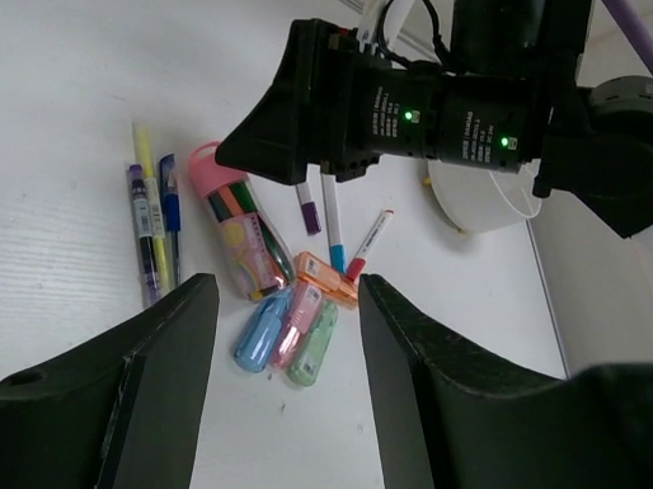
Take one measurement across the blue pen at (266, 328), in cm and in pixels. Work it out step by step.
Physical size ≈ 2.7 cm
Endpoints: (249, 321), (279, 334)
Size in the image = √((279 − 249)² + (334 − 321)²) = 33 px
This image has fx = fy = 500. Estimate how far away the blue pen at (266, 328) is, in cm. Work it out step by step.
Depth = focal length × physical size / size in the image = 500 × 2.7 / 33 = 40.9 cm
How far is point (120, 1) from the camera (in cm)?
42.2
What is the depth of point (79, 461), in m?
0.061
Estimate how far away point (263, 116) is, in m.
0.327
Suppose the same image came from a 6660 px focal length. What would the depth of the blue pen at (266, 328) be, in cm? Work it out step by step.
Depth = focal length × physical size / size in the image = 6660 × 2.7 / 33 = 544.9 cm
